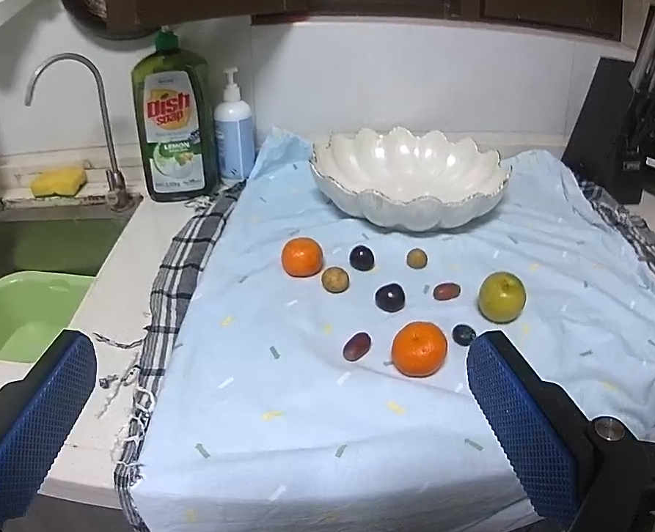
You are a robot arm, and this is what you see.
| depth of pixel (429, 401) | 13.3 in |
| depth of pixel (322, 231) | 22.4 in |
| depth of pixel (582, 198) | 25.7 in |
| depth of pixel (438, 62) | 26.8 in |
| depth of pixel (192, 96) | 22.5 in |
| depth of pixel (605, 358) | 14.3 in |
